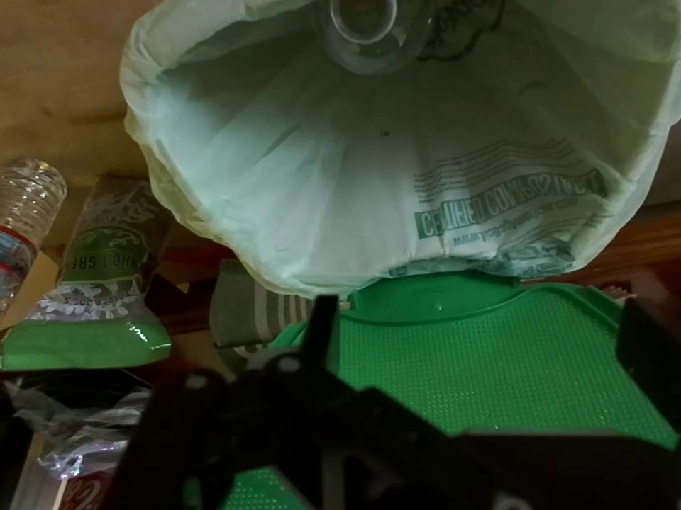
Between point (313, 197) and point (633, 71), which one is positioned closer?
point (633, 71)

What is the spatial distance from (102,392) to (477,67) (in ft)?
1.543

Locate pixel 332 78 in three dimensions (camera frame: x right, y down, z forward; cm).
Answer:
(-0.5, -11.8, 35.1)

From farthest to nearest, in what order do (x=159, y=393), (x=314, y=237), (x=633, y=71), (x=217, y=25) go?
(x=314, y=237) → (x=633, y=71) → (x=217, y=25) → (x=159, y=393)

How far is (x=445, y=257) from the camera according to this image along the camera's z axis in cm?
32.5

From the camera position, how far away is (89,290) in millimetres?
478

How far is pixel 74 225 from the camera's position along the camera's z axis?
0.587 m

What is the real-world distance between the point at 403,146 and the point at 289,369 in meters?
0.263

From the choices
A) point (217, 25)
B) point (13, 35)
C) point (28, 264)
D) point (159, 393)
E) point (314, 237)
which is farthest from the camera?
point (28, 264)

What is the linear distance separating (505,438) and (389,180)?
0.269 meters

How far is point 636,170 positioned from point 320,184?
0.625 feet

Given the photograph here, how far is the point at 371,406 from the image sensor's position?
0.093 m

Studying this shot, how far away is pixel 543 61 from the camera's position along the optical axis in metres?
0.305

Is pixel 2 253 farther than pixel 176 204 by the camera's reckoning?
Yes

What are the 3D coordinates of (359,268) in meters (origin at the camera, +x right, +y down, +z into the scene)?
(0.012, 0.008, 0.332)

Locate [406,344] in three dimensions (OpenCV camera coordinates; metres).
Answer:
(0.042, 0.057, 0.327)

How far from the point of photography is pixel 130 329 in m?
0.467

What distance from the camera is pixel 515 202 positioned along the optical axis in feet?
1.031

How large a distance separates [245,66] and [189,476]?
263mm

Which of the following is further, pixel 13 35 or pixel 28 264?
pixel 28 264

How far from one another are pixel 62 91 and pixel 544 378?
1.563 ft

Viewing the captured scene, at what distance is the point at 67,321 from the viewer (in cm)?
46.7

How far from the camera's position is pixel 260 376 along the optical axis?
11.5 centimetres
